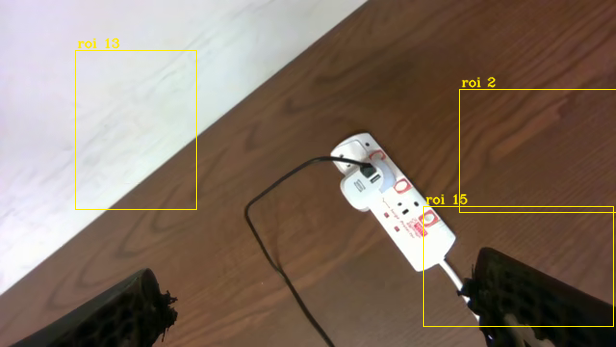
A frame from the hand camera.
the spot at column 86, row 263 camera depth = 62.3 cm
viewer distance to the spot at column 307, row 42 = 57.6 cm
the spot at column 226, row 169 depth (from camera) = 57.0 cm
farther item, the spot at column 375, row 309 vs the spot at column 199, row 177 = the spot at column 199, row 177
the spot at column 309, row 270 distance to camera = 46.5 cm
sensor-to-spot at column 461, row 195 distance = 42.4 cm
